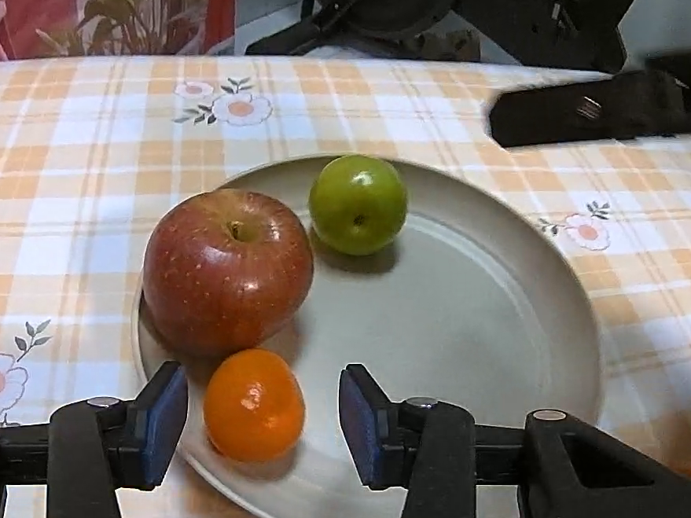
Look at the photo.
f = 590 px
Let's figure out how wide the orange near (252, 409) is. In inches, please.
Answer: 1.3
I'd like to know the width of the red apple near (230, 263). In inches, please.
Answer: 2.5
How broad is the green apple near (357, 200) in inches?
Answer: 1.7
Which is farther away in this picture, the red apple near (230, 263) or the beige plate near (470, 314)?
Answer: beige plate
